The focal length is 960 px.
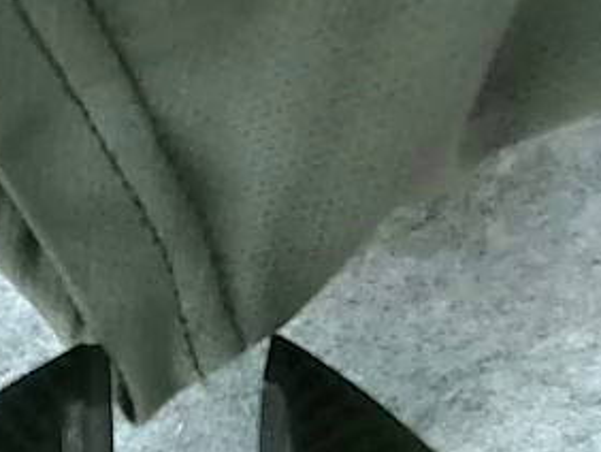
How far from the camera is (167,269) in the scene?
12.6cm

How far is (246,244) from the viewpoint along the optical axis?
12.7 cm

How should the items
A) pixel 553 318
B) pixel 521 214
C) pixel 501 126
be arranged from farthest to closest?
1. pixel 553 318
2. pixel 521 214
3. pixel 501 126

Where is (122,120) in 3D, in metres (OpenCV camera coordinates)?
(-0.021, -0.013, 0.113)

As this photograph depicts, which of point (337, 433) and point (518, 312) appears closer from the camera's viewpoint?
point (337, 433)

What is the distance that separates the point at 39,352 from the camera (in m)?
0.154

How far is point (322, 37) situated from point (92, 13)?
0.086ft

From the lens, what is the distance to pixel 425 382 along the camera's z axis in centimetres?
18.3

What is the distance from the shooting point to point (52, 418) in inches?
4.45

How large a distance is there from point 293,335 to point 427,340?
0.025 meters

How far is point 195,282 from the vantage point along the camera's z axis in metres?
0.128

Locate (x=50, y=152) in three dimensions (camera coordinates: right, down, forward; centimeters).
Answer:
(-3.0, -0.9, 11.2)

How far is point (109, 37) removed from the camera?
0.108m

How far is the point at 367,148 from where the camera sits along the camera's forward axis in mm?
121

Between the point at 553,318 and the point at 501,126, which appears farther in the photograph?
the point at 553,318

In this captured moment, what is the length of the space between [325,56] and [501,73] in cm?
2.7

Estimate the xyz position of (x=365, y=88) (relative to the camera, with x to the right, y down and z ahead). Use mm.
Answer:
(8, -16, 116)

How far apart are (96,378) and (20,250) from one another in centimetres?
2.0

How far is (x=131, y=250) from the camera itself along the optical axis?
0.400 feet

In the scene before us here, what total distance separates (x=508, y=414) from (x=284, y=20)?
11.3 centimetres

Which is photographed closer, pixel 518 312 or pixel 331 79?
pixel 331 79

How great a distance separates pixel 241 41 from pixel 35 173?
29 mm

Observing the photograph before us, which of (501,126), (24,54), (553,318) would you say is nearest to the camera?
(24,54)
